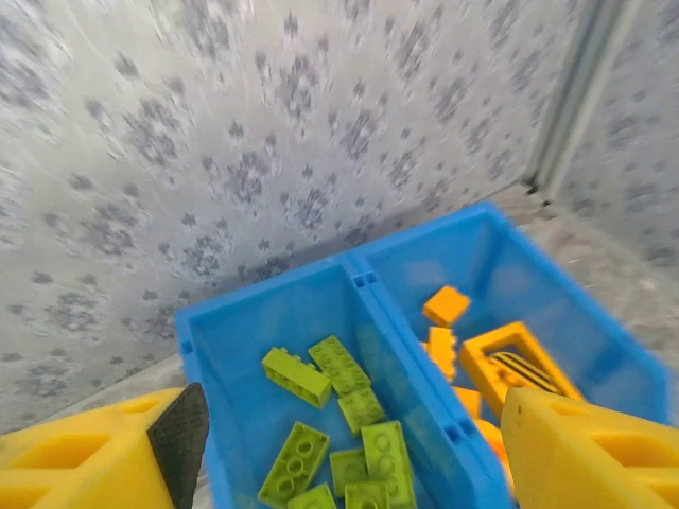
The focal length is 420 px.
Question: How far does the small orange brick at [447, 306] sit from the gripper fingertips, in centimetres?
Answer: Roughly 35.9 cm.

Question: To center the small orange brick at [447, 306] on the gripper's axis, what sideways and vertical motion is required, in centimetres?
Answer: Right 10.2 cm; down 16.5 cm.

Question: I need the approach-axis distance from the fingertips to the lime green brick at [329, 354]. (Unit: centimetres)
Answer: Roughly 25.8 cm.

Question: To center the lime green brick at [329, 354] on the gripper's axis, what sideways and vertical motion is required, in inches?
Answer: Left 0.8 in; down 7.6 in.

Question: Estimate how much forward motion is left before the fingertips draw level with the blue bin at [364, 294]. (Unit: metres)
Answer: Roughly 0.221 m.

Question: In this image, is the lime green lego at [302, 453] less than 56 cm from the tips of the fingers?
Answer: Yes.

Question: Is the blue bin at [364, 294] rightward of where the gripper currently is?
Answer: Yes.

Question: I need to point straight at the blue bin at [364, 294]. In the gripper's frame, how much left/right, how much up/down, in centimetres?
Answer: Right 1.2 cm; down 10.1 cm.

